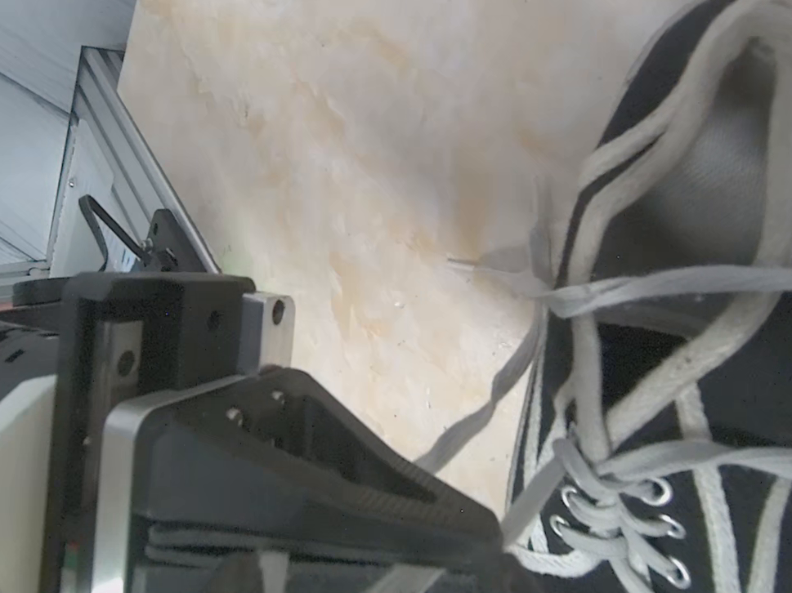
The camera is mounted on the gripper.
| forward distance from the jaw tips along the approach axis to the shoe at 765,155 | 5.6cm |
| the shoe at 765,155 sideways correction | right by 8.7cm |
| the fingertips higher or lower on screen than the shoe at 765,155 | lower |
